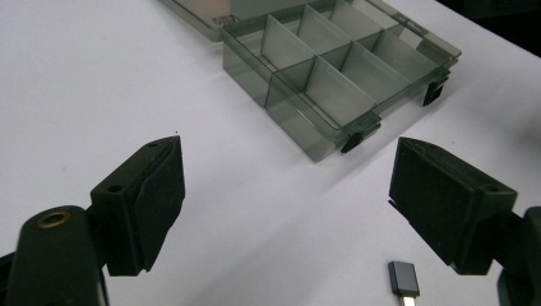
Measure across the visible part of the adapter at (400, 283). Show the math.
True size ≈ 1.5 cm
Endpoints: (391, 285), (416, 280)
Size in pixels = sqrt((416 - 391)^2 + (285 - 280)^2) = 25 px
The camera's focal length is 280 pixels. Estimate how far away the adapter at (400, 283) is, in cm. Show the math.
Depth = focal length * true size / size in pixels = 280 * 1.5 / 25 = 16.8 cm
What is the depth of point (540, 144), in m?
0.278
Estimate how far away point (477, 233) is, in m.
0.070
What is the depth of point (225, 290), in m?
0.148
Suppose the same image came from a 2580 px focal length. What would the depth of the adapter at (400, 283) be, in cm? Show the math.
Depth = focal length * true size / size in pixels = 2580 * 1.5 / 25 = 154.8 cm
